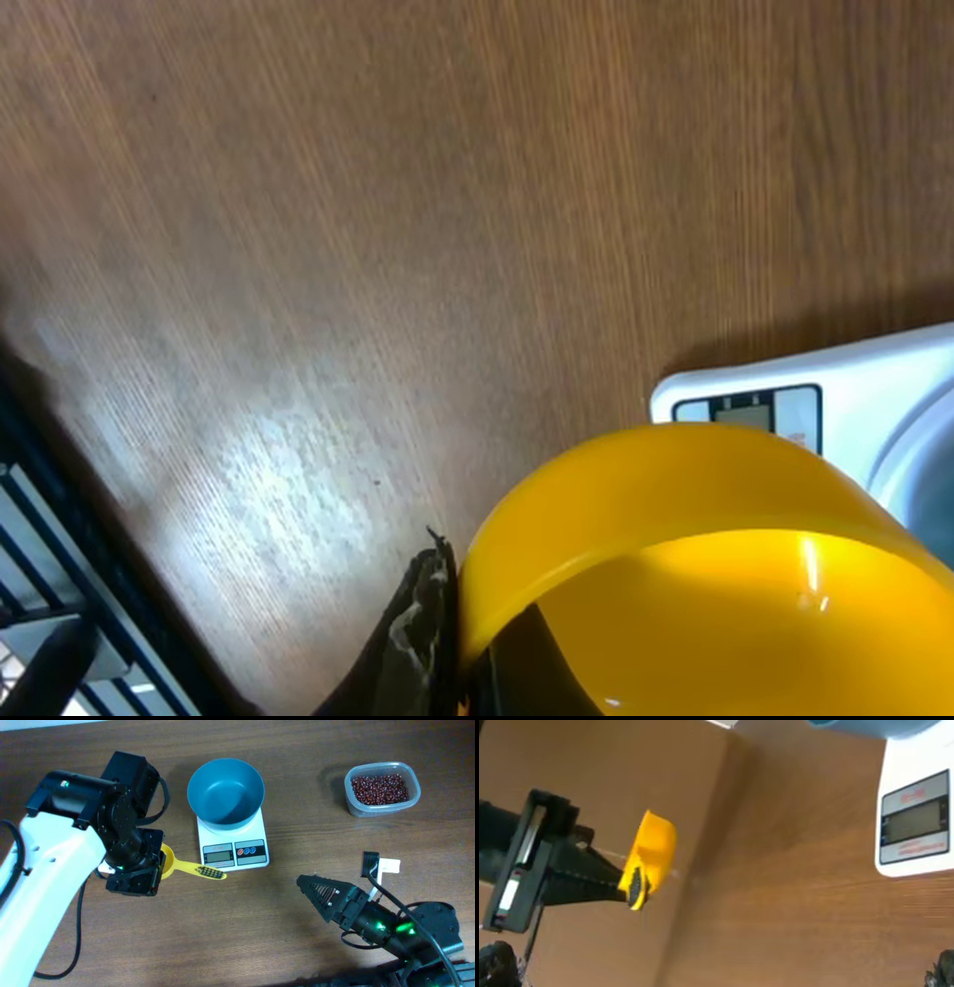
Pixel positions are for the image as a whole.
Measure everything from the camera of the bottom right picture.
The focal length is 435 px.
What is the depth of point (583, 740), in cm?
103.6
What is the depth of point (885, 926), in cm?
31.7
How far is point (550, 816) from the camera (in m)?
0.314
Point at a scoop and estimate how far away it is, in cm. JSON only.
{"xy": [650, 858], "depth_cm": 31.1}
